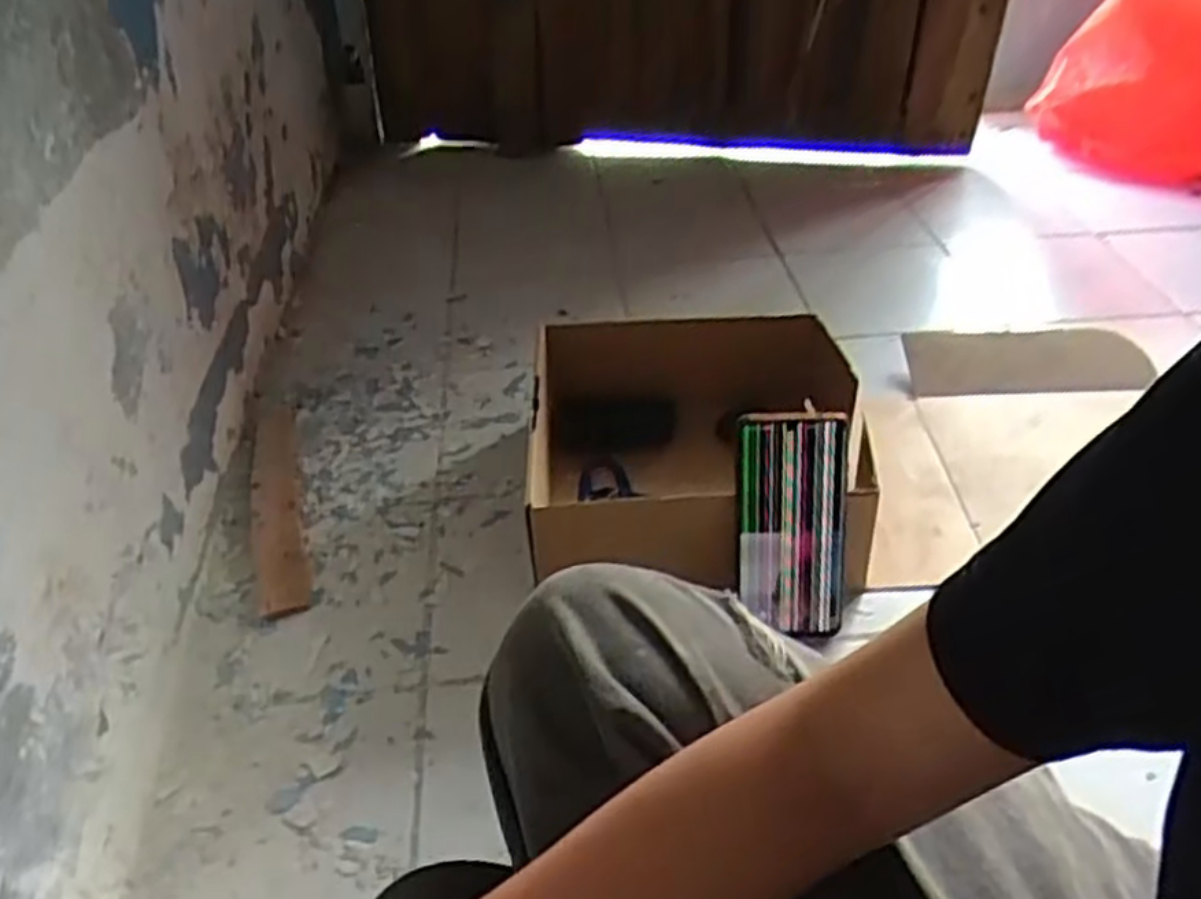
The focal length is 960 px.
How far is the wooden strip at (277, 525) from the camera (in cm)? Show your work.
Opposite edges: (265, 403), (288, 614)
True span ~ 19.0 cm
Apparent span = sqrt((288 - 265)**2 + (614 - 403)**2) = 212 px
Depth = focal length * true span / apparent span = 960 * 19.0 / 212 = 86.0 cm
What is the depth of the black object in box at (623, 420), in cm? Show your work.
Opposite edges: (553, 423), (677, 423)
True span ~ 11.6 cm
Apparent span = 677 - 553 = 124 px
Depth = focal length * true span / apparent span = 960 * 11.6 / 124 = 89.8 cm
